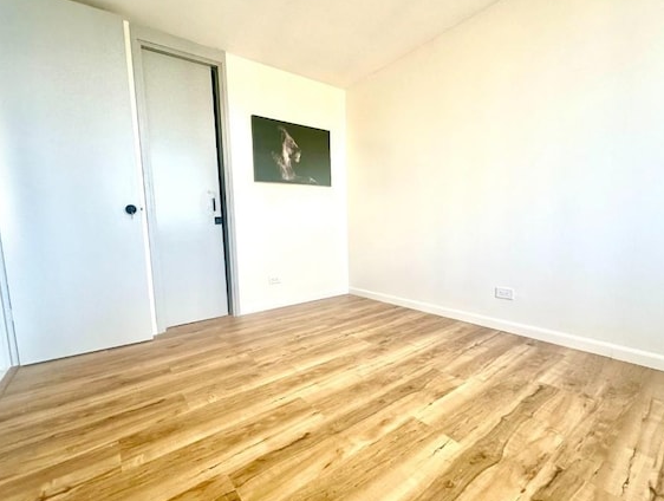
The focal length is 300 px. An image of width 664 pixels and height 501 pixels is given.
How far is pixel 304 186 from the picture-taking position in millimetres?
3450

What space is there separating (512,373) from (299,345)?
1.37 meters

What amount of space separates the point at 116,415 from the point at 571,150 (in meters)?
3.10

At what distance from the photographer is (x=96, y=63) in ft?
6.82

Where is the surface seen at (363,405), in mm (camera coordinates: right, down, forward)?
(152, 773, 1489)

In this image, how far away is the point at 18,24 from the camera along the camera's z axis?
185cm

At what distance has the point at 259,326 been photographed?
2.66m

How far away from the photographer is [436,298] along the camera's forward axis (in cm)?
295

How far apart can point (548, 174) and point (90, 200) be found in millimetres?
3220

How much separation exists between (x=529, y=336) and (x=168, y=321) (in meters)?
2.97

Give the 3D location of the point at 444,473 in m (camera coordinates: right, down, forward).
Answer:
(0.40, 0.80, 1.08)

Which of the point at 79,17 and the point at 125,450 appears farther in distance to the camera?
the point at 79,17

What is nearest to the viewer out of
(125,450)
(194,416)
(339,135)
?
(125,450)

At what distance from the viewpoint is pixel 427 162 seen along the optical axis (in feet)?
9.67

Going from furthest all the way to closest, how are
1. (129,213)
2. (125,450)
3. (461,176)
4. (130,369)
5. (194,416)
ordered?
(461,176)
(129,213)
(130,369)
(194,416)
(125,450)

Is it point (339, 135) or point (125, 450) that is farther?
point (339, 135)

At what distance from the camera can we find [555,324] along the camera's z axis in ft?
7.37

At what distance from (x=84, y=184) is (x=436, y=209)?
9.24 ft

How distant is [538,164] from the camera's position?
2.27 meters

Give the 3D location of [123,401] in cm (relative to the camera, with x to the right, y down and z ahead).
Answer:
(-110, 79, 153)

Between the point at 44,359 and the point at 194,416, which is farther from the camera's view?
the point at 44,359

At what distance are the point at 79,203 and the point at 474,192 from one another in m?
2.99

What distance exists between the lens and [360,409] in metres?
1.46
